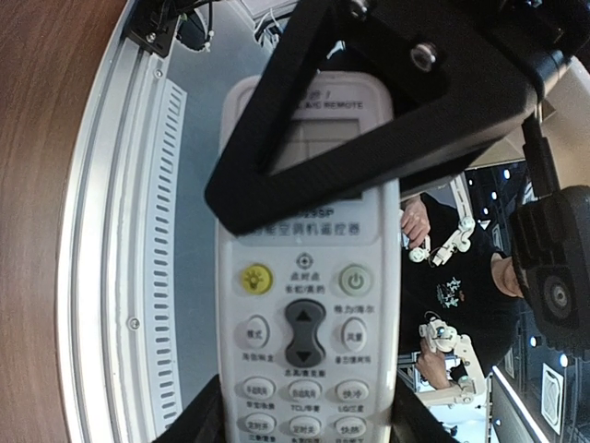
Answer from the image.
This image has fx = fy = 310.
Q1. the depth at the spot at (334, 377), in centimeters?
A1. 7.3 centimeters

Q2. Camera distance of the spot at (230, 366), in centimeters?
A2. 7.6 centimeters

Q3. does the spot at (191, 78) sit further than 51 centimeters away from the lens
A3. no

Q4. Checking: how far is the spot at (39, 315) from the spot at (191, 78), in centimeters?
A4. 33.6 centimeters

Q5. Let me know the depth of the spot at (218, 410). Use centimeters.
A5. 7.8 centimeters

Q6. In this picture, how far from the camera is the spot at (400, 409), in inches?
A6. 2.8 inches

